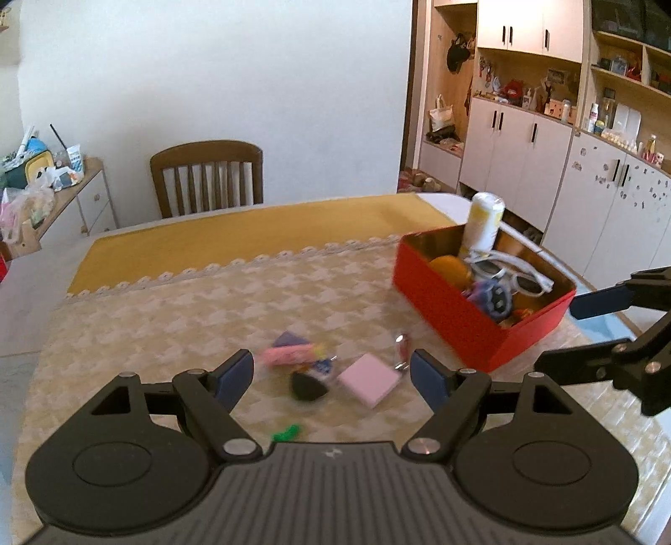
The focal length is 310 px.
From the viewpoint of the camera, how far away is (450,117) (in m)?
2.712

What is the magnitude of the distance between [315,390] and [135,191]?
3.814 feet

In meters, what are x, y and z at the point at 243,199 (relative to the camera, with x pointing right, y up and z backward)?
(-0.326, 0.292, -1.088)

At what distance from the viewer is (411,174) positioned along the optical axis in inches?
119.37

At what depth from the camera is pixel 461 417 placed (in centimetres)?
6.9

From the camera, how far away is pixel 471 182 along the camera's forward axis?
95.86 inches

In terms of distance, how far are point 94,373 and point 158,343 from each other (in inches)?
3.41

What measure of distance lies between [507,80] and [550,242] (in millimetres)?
1462

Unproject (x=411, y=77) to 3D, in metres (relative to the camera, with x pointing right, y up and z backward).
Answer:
(0.796, 2.025, -2.608)

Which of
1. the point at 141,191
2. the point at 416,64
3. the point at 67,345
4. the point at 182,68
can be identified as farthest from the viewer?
the point at 416,64

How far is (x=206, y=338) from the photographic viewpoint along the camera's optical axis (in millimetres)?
314

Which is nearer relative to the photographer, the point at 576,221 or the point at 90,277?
the point at 90,277

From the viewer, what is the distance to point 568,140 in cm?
144.4

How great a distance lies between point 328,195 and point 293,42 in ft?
2.261

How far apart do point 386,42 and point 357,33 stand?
141 mm

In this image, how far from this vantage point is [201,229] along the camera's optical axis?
50.4 cm

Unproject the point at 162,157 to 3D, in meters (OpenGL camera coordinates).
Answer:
(-0.621, 0.446, -0.965)

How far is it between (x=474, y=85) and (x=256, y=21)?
2039 mm

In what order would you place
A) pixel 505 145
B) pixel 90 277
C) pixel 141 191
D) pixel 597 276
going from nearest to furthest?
pixel 90 277
pixel 141 191
pixel 597 276
pixel 505 145

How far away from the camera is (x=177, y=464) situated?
4.8 cm

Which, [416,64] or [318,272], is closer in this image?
[318,272]

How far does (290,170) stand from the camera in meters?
1.233

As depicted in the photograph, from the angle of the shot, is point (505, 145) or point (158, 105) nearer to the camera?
point (158, 105)
